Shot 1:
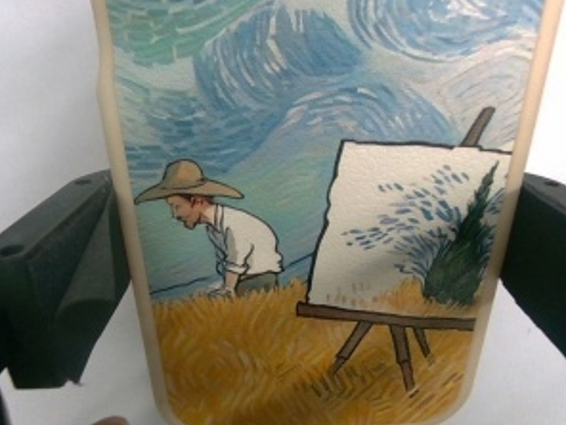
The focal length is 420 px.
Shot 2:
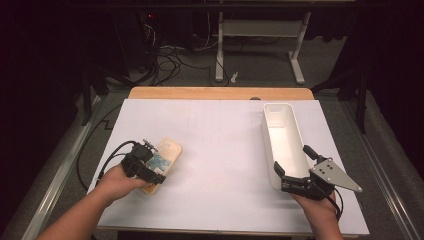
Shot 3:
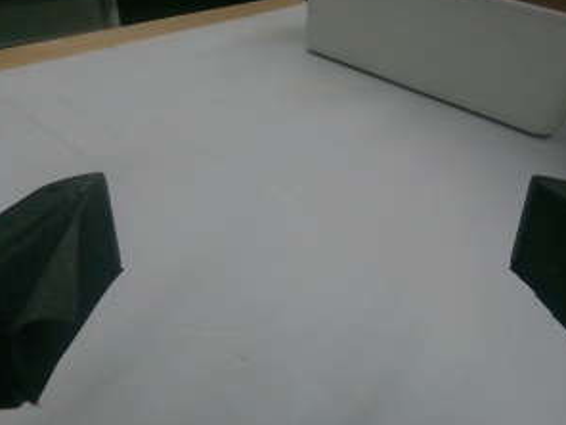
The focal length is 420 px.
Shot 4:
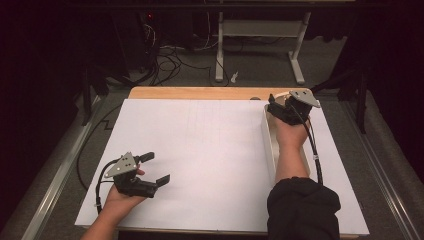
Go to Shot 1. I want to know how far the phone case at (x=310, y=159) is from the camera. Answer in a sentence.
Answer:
It's roughly 7.2 centimetres from the lens.
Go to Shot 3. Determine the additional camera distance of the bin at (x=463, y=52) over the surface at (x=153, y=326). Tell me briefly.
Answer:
19.6 centimetres, approximately.
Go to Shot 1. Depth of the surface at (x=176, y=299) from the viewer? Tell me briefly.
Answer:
Around 8.1 centimetres.
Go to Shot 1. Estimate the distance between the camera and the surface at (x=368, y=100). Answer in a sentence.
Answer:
I'd estimate 6.8 centimetres.
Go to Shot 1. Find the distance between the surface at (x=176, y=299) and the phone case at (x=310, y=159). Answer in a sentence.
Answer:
That's roughly 3.7 centimetres.
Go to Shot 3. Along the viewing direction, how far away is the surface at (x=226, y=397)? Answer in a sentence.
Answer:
That's 19.7 centimetres.
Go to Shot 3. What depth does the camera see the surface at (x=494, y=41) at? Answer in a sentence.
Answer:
It's roughly 39.8 centimetres from the lens.
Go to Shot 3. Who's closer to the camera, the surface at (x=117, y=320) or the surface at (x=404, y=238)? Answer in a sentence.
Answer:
It looks like the surface at (x=117, y=320) is nearer.
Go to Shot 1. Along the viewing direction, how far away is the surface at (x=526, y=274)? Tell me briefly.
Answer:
Roughly 8.0 centimetres.
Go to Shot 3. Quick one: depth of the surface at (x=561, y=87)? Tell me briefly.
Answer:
38.5 centimetres, roughly.
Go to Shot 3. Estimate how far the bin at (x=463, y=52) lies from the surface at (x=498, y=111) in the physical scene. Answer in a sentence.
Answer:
That's roughly 7.1 centimetres.
